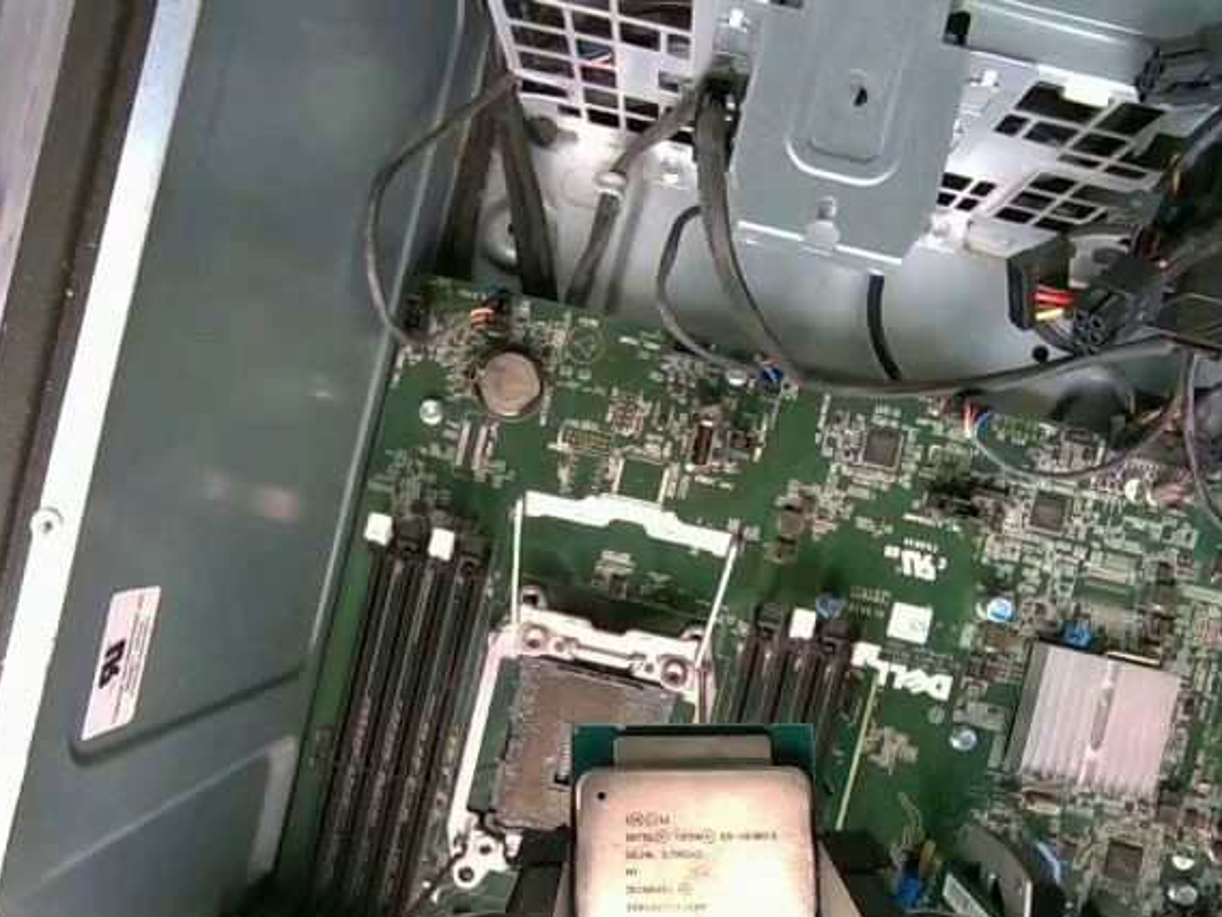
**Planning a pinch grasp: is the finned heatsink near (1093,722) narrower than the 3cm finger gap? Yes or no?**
No.

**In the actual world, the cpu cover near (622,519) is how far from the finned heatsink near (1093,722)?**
It comes to 16.3cm.

